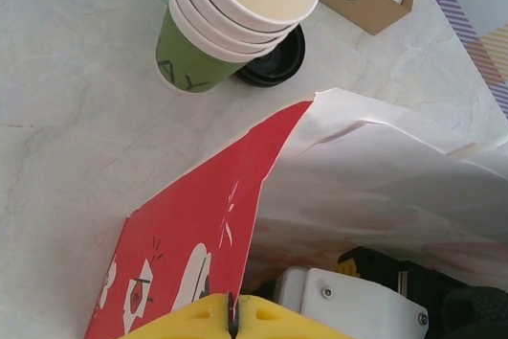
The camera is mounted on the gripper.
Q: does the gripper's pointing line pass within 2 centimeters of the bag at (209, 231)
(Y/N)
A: Y
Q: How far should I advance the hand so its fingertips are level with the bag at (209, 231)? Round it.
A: 3 centimeters
